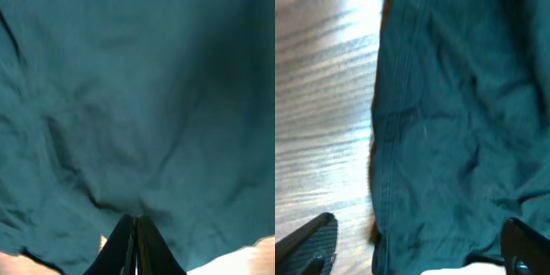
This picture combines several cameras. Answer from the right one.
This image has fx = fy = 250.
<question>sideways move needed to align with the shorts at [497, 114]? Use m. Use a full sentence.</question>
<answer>Measured left/right from the fingertips, the shorts at [497, 114] sits 0.062 m right.</answer>
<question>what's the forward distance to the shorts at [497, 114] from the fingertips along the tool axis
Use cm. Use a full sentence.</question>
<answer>Along the gripper's pointing direction, the shorts at [497, 114] lies ahead of the fingertips by 11.8 cm.</answer>
